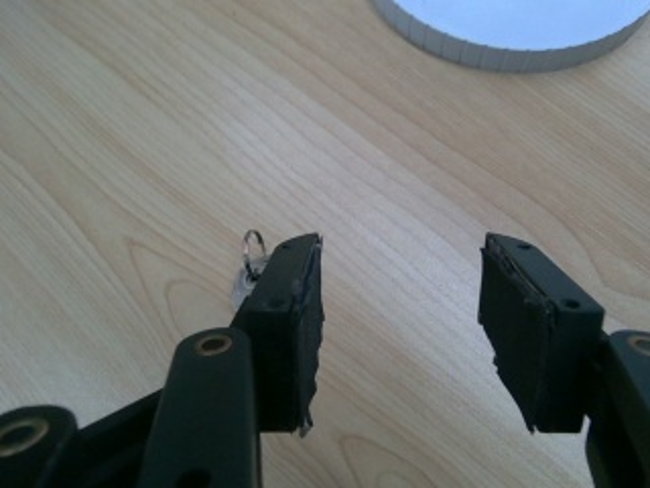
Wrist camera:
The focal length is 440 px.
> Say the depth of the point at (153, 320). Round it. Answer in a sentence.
The distance from the camera to the point at (153, 320) is 20cm.
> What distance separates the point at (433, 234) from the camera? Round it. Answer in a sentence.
The distance between the lens and the point at (433, 234) is 19cm.
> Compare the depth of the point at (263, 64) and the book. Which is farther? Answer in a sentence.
I'd need a view that shows the book, and this one doesn't.
